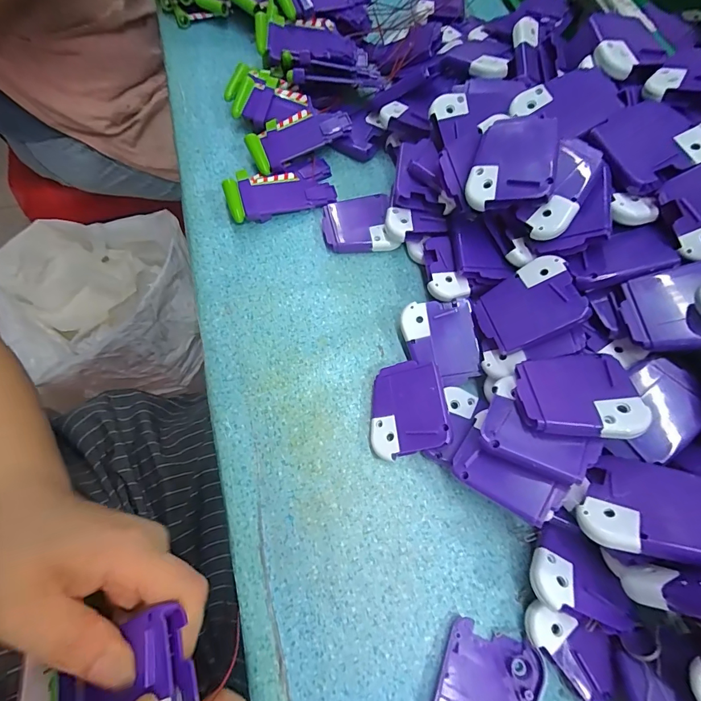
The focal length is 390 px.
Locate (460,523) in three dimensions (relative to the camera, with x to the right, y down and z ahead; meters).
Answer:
(0.070, 0.111, 0.252)

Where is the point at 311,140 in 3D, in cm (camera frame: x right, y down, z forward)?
(-3.4, -18.2, 34.1)

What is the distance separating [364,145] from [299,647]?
374 mm

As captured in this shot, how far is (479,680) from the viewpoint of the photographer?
219 millimetres

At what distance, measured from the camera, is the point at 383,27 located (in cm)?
39.4

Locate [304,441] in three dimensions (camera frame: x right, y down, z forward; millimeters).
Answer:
(-31, 63, 269)

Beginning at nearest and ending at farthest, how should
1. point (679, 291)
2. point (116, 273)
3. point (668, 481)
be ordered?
point (668, 481), point (679, 291), point (116, 273)

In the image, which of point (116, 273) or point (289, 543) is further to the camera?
point (116, 273)

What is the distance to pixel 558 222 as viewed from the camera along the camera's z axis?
0.245 m

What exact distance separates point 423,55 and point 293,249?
22.0 cm

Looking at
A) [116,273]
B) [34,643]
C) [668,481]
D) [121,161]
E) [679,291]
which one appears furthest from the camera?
[116,273]

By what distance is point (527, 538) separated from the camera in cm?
24.8

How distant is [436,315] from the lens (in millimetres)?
279

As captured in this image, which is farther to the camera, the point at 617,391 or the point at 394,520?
the point at 394,520

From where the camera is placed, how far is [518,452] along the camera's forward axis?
0.734 feet

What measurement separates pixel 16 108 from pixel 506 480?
0.763 metres

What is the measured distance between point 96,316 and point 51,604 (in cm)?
67.1

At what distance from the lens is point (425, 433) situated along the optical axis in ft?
0.805

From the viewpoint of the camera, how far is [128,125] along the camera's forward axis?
1.899 ft

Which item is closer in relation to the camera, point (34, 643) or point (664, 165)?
point (34, 643)

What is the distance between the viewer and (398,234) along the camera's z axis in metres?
0.301

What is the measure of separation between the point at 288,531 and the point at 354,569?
47 mm
